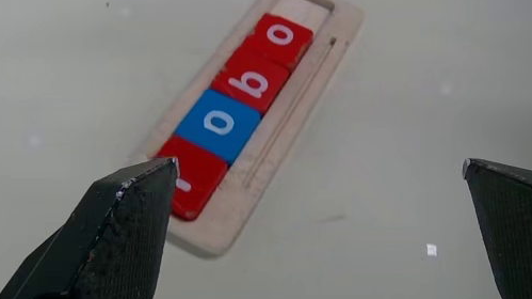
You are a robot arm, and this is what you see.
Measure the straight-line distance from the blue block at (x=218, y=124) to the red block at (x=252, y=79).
Approx. 32 millimetres.

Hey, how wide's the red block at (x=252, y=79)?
Approx. 31 millimetres.

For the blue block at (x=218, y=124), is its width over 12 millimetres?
Yes.

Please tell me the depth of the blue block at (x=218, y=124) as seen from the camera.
Approx. 198 millimetres.

